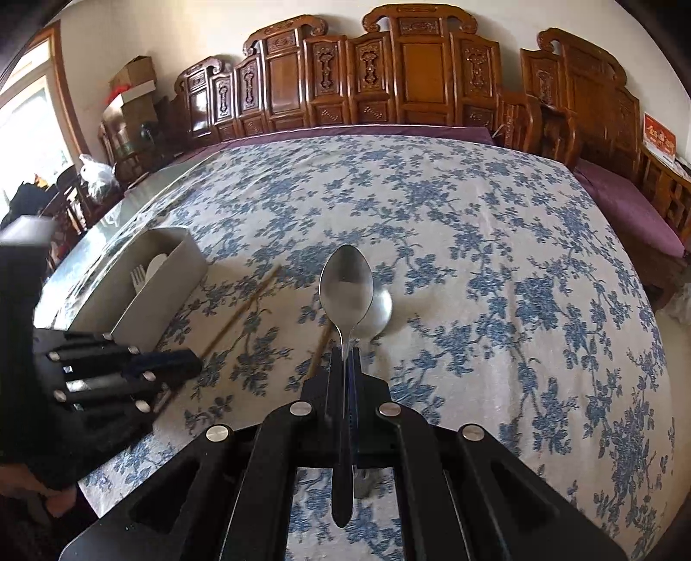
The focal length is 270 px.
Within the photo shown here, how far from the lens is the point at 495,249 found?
247 millimetres

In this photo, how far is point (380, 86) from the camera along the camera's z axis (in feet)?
3.065

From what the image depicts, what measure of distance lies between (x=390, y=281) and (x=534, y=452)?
18.7cm

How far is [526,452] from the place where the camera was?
120 millimetres

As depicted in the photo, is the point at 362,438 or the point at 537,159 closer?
the point at 362,438

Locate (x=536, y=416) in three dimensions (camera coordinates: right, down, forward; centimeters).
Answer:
(13.4, 8.7, 13.4)

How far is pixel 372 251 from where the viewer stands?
0.877 ft

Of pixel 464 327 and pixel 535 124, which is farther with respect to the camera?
pixel 535 124

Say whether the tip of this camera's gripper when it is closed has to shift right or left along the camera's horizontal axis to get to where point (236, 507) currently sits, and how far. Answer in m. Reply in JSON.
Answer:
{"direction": "left", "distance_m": 0.025}

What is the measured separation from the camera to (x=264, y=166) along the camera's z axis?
0.500 meters

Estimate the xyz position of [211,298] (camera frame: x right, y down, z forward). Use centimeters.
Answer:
(-13.9, 0.7, 25.6)

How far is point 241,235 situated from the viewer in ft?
1.068

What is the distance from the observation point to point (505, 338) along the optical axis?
179 mm

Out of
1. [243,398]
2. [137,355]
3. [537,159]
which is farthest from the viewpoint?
[537,159]

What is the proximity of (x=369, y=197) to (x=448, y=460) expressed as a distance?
330mm

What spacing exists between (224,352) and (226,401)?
4.6 centimetres

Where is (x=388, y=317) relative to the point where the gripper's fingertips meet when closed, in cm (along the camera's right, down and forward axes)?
(3.4, -1.6, 7.8)

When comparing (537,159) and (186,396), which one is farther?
(537,159)

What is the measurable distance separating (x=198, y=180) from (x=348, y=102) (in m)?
0.877

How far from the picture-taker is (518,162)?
0.400m

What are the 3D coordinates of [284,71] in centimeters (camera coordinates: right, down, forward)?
(-31.2, -115.1, 101.2)

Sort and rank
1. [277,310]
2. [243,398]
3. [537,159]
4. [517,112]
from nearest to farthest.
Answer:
1. [243,398]
2. [277,310]
3. [537,159]
4. [517,112]

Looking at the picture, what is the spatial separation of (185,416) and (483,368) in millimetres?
234

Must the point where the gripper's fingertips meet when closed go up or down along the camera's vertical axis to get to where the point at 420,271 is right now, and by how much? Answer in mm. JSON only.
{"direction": "up", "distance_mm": 55}

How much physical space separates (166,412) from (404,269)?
0.253 metres

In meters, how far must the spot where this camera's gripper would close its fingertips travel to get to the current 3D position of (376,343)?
0.071

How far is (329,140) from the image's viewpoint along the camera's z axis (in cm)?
56.6
